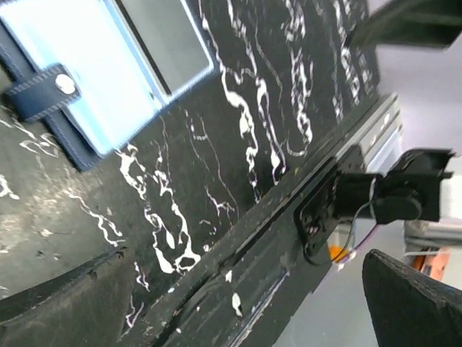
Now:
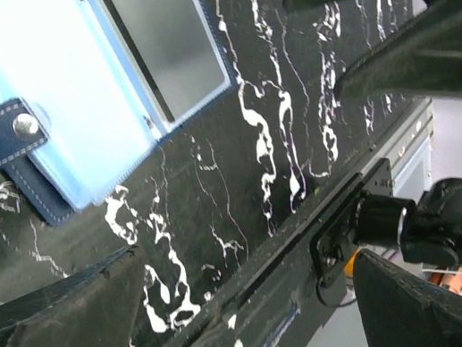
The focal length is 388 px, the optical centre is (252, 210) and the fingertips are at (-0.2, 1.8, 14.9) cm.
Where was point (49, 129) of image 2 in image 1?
[81, 87]
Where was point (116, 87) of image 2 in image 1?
[126, 64]
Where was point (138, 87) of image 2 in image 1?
[142, 65]
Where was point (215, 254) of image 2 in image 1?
[210, 212]
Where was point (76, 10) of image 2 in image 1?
[95, 6]
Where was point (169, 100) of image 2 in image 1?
[166, 77]
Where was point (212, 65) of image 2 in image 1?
[198, 50]
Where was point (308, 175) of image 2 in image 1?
[287, 153]
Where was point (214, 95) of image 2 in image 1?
[202, 76]
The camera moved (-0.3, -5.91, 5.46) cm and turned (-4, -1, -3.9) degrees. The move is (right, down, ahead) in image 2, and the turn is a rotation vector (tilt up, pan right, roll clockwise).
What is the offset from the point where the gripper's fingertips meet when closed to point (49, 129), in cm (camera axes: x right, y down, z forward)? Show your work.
Match in image 1: (81, 87)
Lens distortion: small
Corrected for the turn = (81, 87) rotated by (4, 1, 3.9) degrees = (95, 46)
Shift in y = 46 - 129 = -83 px
Pixels from centre = 46 - 210 = -164 px
Depth = (focal length × move down - pixels from centre × move ahead) / shift = (388 × (-5.91) - (-164) × 5.46) / (-83) = (-2293.08 - (-895.44)) / (-83) = -1397.64 / (-83) = 16.8 cm
Right of the camera ≈ -8.9 cm
Down from the camera ≈ -3.6 cm
From the fingertips = (right, down, depth) - fingertips = (-8.9, -3.6, 16.8) - (-0.2, 1.8, 14.9) = (-8.7, -5.4, 1.9) cm
Would the fingertips close on that exact spot? no
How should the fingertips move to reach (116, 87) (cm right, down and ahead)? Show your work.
Match in image 1: (126, 64)
Lens distortion: small
Corrected for the turn = (126, 64) rotated by (4, 1, 3.9) degrees = (141, 25)
Shift in y = 25 - 87 = -62 px
Pixels from centre = 25 - 210 = -185 px
Depth = (focal length × move down - pixels from centre × move ahead) / shift = (388 × (-5.91) - (-185) × 5.46) / (-62) = (-2293.08 - (-1010.1)) / (-62) = -1282.98 / (-62) = 20.7 cm
Right of the camera = (x - centre x) × depth / focal length = (116 - 252) × 20.7 / 388 = -7.3 cm
Down from the camera = (y - centre y) × depth / focal length = (87 - 210) × 20.7 / 388 = -6.6 cm
From the fingertips = (right, down, depth) - fingertips = (-7.3, -6.6, 20.7) - (-0.2, 1.8, 14.9) = (-7.1, -8.4, 5.8) cm
Would the fingertips close on that exact spot? no
